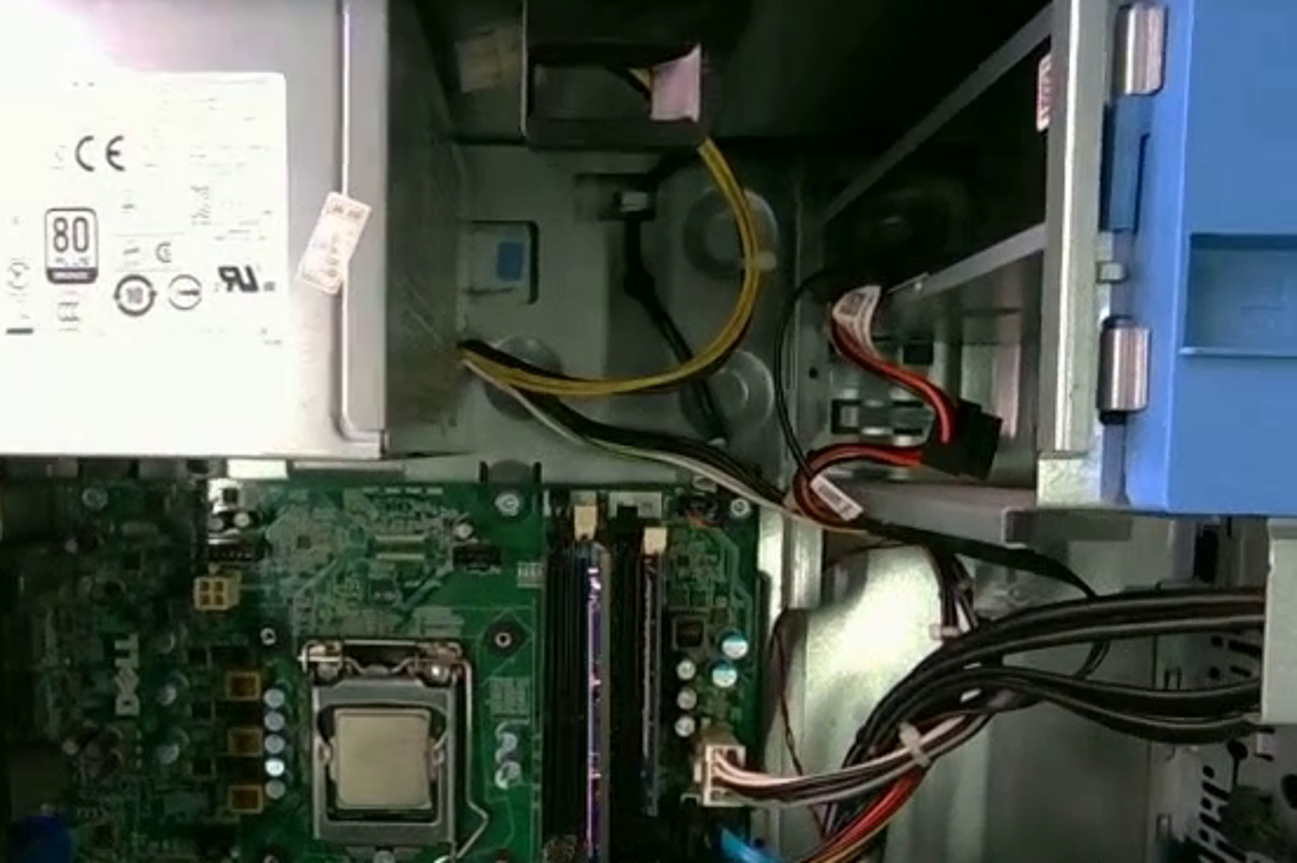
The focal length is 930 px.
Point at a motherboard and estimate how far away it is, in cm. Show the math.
Pixel: (299, 683)
Edge pixels: (33, 736), (756, 694)
Size in pixels = √((756 − 33)² + (736 − 694)²) = 724 px
Real size ≈ 23.4 cm
Depth = focal length × real size / size in pixels = 930 × 23.4 / 724 = 30.1 cm
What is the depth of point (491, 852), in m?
0.300
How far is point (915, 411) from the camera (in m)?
0.294
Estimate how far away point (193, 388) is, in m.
0.151
